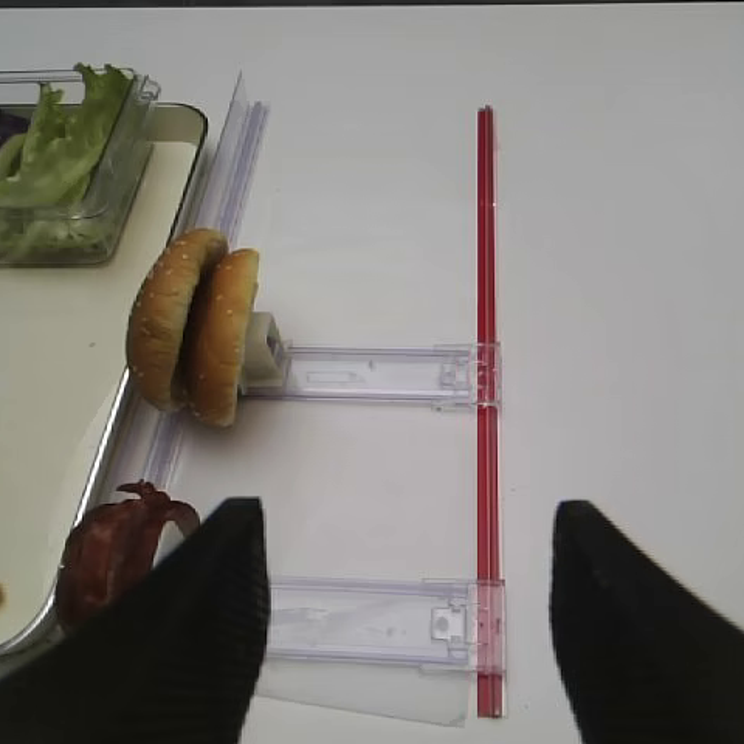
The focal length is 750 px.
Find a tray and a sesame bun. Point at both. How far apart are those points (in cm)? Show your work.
Tray: pixel (19, 347), depth ≈ 42.7 cm
Sesame bun: pixel (160, 313), depth ≈ 32.9 cm
Offset in the image plane ≈ 11.1 cm
Depth offset = 42.7 - 32.9 = 9.8 cm
Total distance = √(offset in the image plane² + depth offset²) = √(11.1² + 9.8²) = 14.8 cm
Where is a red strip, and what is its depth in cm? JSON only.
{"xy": [490, 682], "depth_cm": 31.5}
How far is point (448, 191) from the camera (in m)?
0.492
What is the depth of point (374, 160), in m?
0.514
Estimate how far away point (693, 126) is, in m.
0.520
